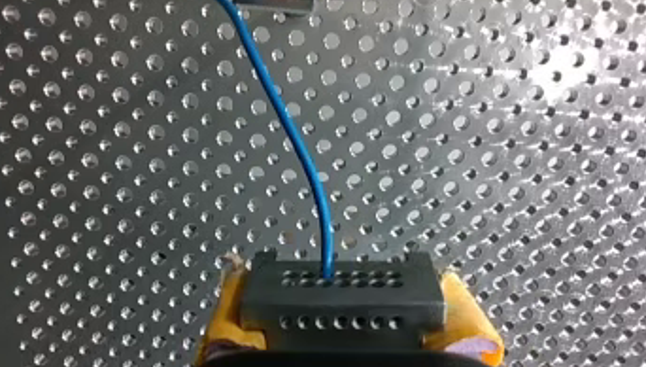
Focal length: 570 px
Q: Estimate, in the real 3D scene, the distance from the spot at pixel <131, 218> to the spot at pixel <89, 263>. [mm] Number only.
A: 42
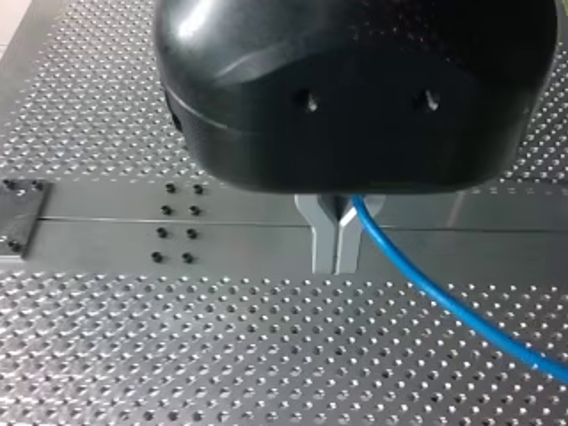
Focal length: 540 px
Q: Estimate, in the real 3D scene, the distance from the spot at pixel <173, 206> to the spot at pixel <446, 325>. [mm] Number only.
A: 303
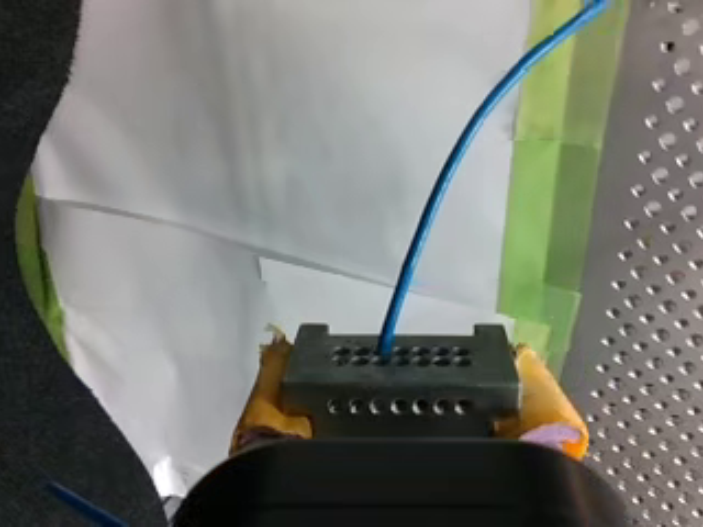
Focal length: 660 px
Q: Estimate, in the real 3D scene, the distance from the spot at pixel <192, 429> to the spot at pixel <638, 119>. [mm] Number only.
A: 453
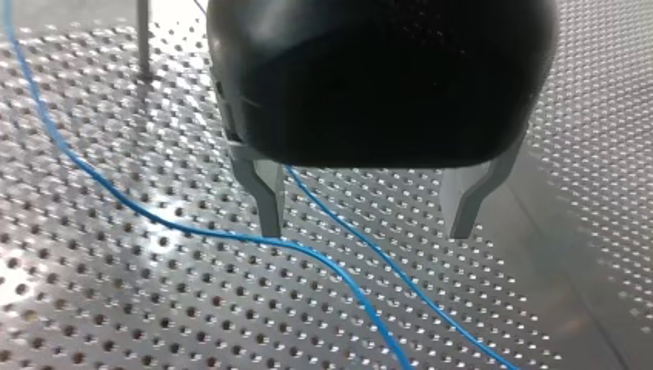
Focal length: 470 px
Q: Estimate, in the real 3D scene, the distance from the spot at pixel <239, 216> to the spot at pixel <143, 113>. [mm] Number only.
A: 125
